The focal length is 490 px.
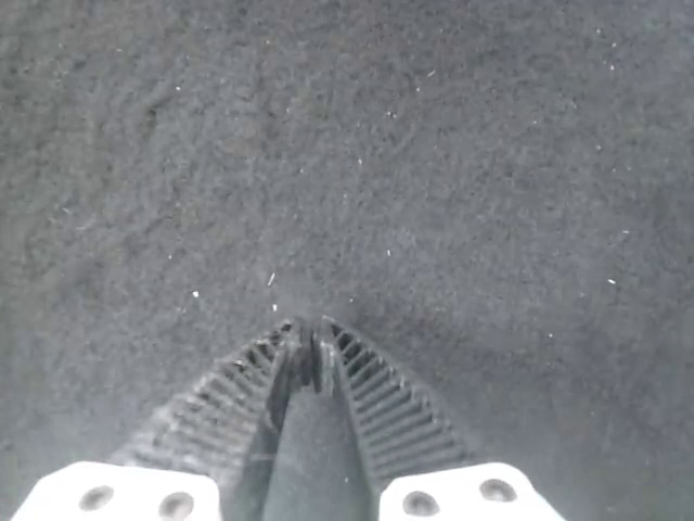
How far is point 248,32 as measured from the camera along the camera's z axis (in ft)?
0.490

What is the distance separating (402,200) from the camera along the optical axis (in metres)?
0.149

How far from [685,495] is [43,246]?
0.646ft

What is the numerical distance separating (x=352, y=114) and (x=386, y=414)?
3.60 inches

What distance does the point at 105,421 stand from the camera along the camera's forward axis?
0.454 feet

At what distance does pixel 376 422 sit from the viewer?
9.3 cm

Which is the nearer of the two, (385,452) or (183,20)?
(385,452)

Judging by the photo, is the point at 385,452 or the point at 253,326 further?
the point at 253,326

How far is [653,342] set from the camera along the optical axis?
0.145 meters

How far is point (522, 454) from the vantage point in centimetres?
13.5

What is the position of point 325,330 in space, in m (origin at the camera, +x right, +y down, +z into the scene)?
(-0.004, 0.019, 0.124)

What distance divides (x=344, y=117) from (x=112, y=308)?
88 millimetres

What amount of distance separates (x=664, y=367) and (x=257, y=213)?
0.127 m

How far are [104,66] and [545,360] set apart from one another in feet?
0.517

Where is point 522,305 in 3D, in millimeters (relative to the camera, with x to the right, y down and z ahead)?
(54, 15, 147)

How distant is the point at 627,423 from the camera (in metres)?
0.138

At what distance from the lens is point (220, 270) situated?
0.144 meters

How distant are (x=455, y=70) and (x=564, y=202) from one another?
0.052 meters

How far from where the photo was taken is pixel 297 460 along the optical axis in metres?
0.140

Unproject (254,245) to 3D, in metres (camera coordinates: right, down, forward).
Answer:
(-0.025, -0.002, 0.144)
